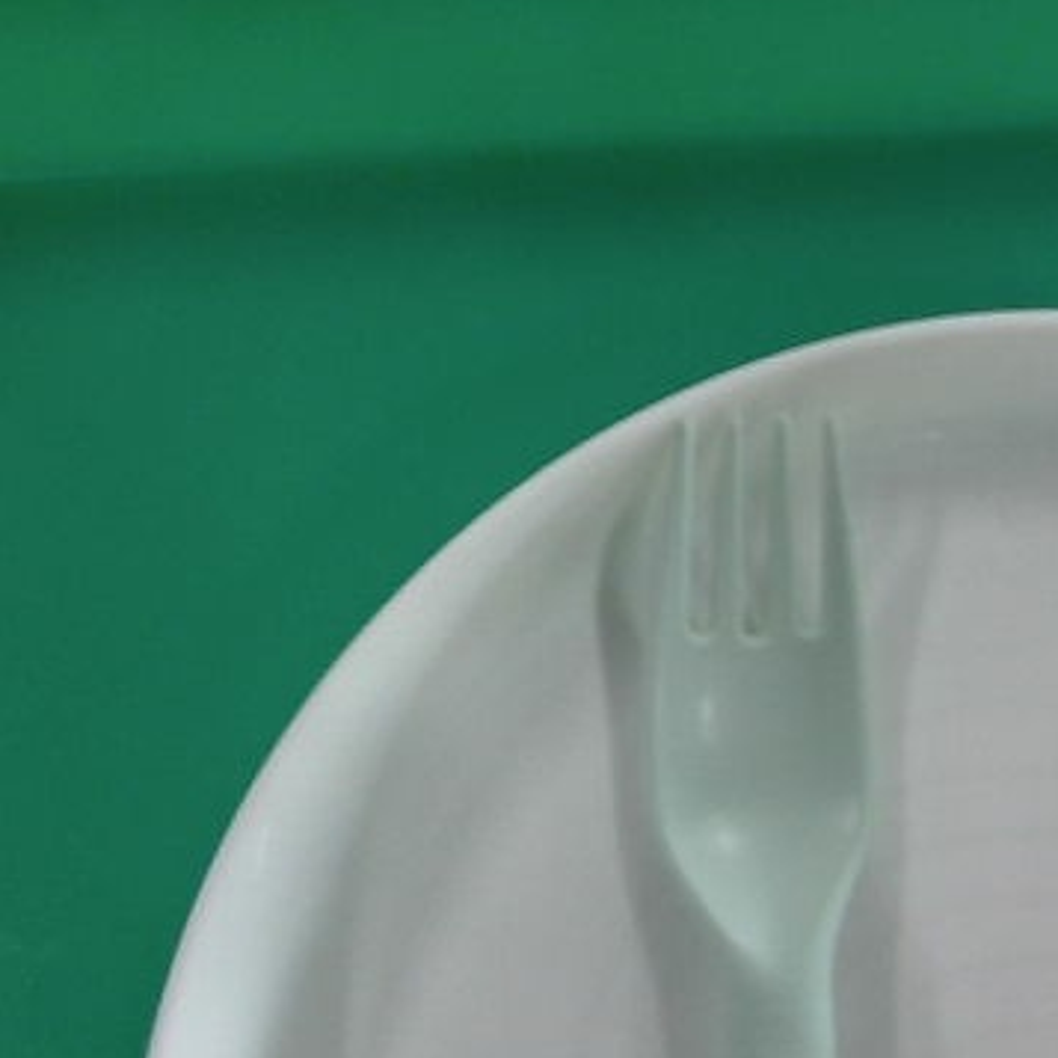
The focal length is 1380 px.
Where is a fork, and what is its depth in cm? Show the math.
Pixel: (757, 748)
Edge pixels: (641, 812), (866, 812)
Size in the image = 866 - 641 = 225 px
Physical size ≈ 2.5 cm
Distance from the camera = focal length * physical size / size in the image = 1380 * 2.5 / 225 = 15.3 cm
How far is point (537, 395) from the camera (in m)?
0.162
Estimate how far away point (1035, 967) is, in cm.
15.2
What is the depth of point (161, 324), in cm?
16.2
